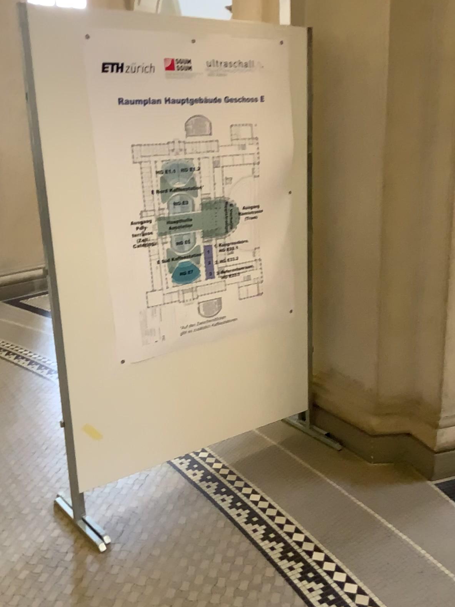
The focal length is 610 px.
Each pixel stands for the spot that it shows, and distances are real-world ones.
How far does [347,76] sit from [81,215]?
1316 mm

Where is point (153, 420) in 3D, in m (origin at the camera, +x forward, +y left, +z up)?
(2.62, 0.31, -0.50)

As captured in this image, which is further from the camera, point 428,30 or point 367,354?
point 367,354

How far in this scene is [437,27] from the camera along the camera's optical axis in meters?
2.38

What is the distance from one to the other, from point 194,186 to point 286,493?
136 cm

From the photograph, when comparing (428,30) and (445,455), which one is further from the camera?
(445,455)

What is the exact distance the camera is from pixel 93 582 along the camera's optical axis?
218 centimetres

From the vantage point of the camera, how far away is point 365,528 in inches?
94.4

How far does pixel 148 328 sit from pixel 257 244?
0.63 metres

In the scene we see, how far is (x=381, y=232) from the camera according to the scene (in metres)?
2.68

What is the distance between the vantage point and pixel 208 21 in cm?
238

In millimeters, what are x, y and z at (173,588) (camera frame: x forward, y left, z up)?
(2131, 182, -976)

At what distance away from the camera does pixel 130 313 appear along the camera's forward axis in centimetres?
244

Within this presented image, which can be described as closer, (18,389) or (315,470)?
(315,470)

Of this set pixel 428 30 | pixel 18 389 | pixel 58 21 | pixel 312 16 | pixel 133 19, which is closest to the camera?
pixel 58 21

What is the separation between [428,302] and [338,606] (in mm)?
1310

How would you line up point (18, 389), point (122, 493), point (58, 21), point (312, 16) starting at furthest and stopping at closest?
point (18, 389) > point (312, 16) > point (122, 493) > point (58, 21)

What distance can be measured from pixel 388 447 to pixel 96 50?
209cm

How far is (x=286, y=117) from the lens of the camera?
2667 millimetres

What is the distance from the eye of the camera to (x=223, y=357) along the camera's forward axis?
2.75 m

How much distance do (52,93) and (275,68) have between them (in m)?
0.97

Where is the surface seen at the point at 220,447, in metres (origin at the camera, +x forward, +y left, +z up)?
(3.00, 0.03, -0.70)

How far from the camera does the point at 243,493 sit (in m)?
2.66
